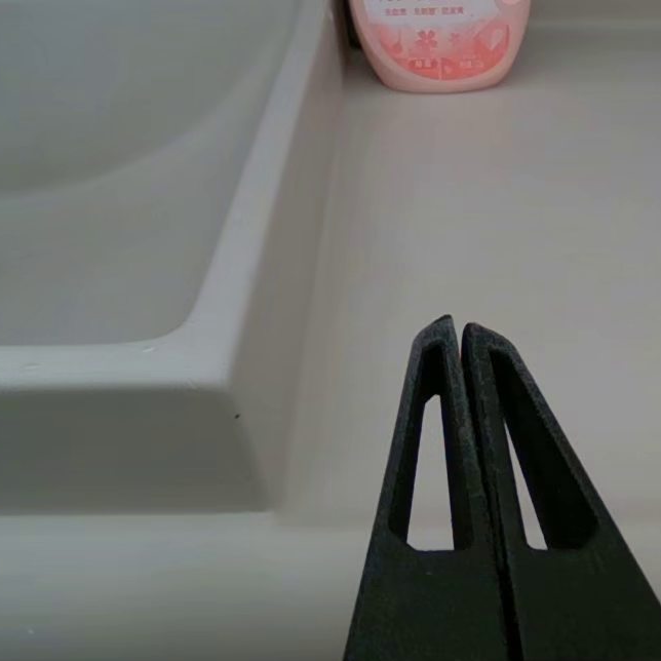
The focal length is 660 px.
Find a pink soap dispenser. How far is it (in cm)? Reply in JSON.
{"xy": [438, 42], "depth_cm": 38.5}
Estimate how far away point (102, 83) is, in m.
0.41
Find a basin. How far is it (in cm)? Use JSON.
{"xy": [73, 145], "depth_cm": 42.0}
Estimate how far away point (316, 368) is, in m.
0.25
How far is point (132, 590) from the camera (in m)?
0.18
